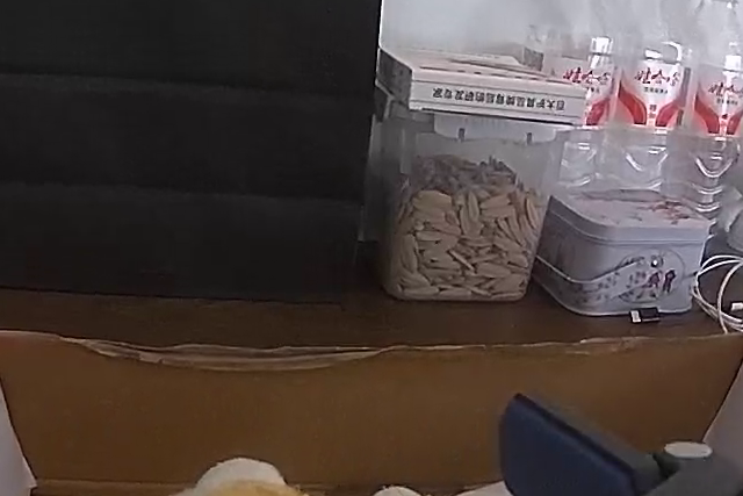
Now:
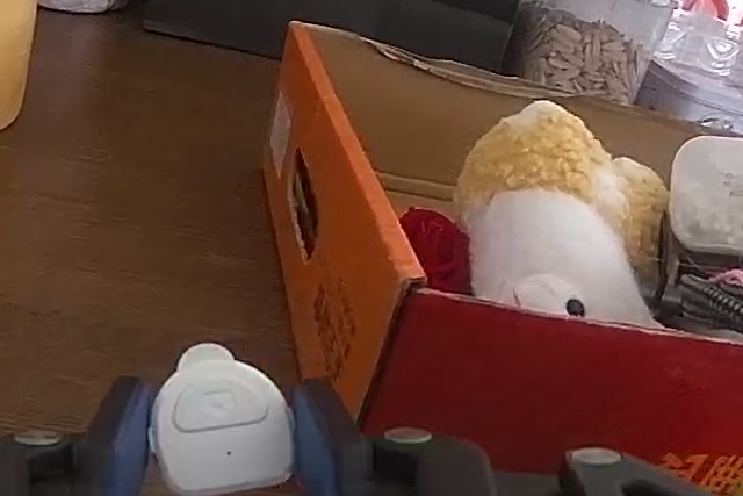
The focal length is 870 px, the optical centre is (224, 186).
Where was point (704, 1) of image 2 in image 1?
[614, 108]
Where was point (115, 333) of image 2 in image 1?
out of view
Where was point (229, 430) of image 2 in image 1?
out of view
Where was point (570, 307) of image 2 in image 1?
out of view
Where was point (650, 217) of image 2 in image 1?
out of view
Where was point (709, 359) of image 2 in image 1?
out of view
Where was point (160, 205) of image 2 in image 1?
out of view
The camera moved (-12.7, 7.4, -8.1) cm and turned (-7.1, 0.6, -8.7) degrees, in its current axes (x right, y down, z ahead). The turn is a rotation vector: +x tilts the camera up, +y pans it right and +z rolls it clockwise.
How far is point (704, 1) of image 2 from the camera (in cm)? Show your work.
Same point in image 1: (614, 108)
Lens distortion: too large to triangulate
Estimated depth ≈ 64.7 cm
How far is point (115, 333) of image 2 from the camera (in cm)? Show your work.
Same point in image 1: out of view, so can't triangulate
Estimated depth ≈ 26.7 cm
